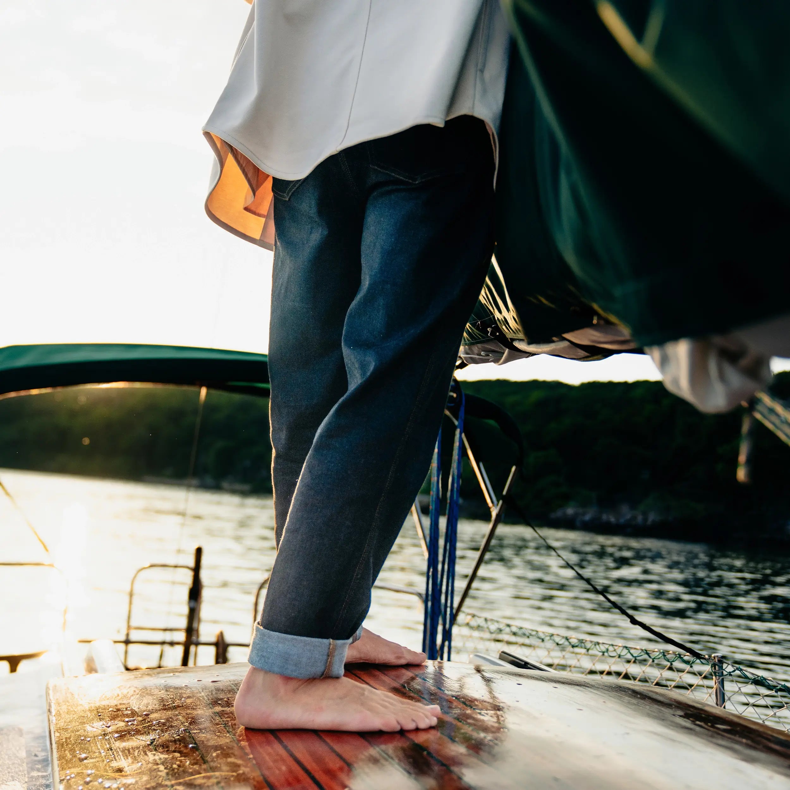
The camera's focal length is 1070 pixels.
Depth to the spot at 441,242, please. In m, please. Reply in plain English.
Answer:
From the viewpoint of this photo, the spot at 441,242 is 1.37 m away.
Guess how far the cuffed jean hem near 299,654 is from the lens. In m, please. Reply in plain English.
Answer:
Looking through the camera, the cuffed jean hem near 299,654 is about 1.34 m away.
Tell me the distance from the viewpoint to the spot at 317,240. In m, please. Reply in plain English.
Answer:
Measured from the camera, the spot at 317,240 is 1.47 m away.
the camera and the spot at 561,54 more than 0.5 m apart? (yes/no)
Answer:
yes
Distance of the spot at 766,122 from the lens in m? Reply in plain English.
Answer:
The spot at 766,122 lies at roughly 0.92 m from the camera.
